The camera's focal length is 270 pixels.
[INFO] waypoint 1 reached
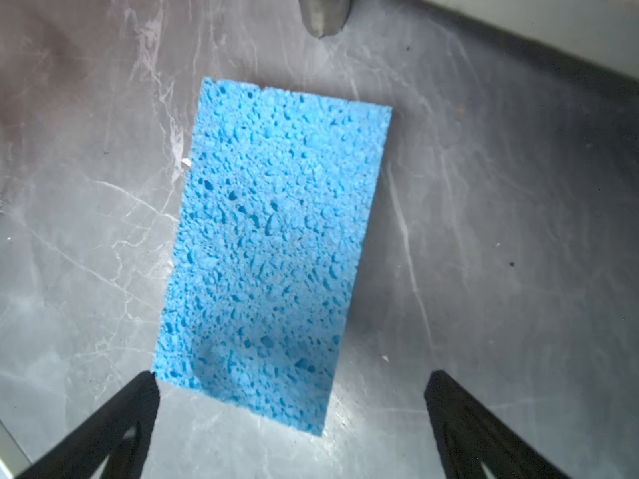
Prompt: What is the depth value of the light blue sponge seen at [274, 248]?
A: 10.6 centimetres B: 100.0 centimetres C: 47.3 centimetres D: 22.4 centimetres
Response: A

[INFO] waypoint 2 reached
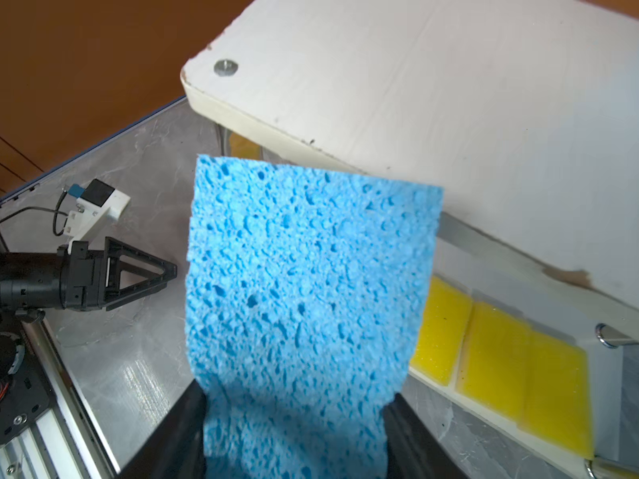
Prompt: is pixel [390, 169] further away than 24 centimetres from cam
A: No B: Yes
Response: A

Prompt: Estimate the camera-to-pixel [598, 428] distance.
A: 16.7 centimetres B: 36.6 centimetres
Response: B

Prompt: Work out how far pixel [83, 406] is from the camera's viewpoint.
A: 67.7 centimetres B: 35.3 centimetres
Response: B

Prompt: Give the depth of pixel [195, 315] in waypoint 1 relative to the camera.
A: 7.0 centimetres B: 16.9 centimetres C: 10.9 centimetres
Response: C

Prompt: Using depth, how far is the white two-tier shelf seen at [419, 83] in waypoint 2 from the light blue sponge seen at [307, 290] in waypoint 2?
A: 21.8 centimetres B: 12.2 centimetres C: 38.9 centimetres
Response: B

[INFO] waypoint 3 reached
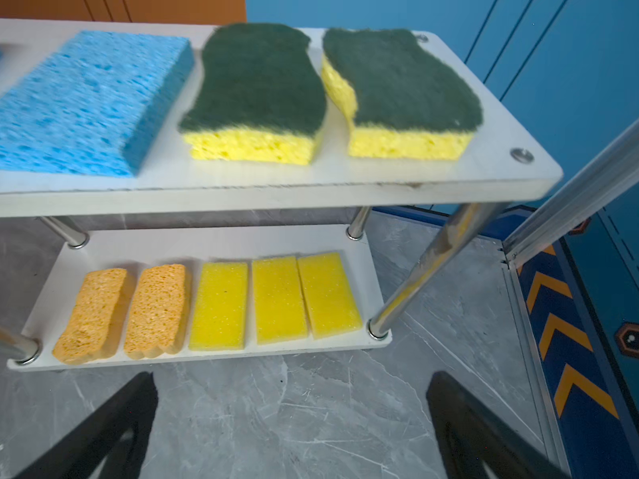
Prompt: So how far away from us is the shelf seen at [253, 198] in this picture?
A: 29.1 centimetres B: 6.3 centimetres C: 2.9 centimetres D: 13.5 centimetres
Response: D

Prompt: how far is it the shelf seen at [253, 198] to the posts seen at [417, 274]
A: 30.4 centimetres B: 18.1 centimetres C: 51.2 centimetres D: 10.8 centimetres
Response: B

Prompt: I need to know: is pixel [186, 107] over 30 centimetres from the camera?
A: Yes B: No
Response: B

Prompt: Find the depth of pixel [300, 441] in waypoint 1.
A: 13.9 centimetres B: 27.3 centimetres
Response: A

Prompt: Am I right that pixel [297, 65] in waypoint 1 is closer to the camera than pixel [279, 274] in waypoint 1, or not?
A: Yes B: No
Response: B

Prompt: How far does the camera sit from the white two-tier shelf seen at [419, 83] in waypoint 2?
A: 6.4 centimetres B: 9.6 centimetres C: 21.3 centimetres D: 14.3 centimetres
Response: D

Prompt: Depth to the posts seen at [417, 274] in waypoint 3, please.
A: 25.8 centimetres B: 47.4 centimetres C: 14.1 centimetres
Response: A

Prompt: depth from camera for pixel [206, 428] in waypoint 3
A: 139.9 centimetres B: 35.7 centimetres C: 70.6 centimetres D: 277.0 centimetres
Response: B

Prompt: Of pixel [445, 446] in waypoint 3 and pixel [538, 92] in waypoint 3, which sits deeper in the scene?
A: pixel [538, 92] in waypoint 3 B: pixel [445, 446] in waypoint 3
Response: A

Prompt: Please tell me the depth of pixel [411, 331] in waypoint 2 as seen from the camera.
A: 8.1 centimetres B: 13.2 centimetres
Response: A

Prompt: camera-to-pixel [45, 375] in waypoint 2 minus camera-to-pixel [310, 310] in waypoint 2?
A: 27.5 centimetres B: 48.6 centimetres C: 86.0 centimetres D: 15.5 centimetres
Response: A

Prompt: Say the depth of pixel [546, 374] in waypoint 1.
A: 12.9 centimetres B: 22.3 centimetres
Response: A

